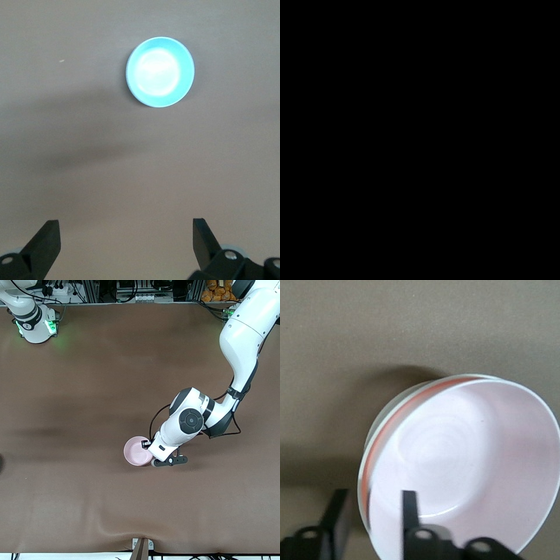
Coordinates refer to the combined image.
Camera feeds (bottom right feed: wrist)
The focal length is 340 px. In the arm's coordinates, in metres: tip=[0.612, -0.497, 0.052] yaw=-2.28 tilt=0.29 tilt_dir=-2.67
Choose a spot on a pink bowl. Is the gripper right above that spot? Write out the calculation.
Pink bowl: at (471, 463)
Going straight down, the gripper lands at: (374, 522)
Gap right in the picture ≈ 0.071 m
Gap up in the picture ≈ 0.008 m
Picture right, in the arm's axes = (cos(yaw), sin(yaw)) = (cos(-2.28), sin(-2.28)) = (-0.651, -0.759)
Picture up, in the arm's axes = (-sin(yaw), cos(yaw)) = (0.759, -0.651)
Move = gap right * picture right + gap up * picture up = 0.071 * (-0.651, -0.759) + 0.008 * (0.759, -0.651) = (-0.040, -0.059) m
Goal = tip + move = (0.612, -0.497) + (-0.040, -0.059) = (0.572, -0.556) m
Distance to move = sqrt((-0.040)^2 + (-0.059)^2) = 0.071 m
Lined up (within 0.02 m)? 0.071 >= 0.02, so no
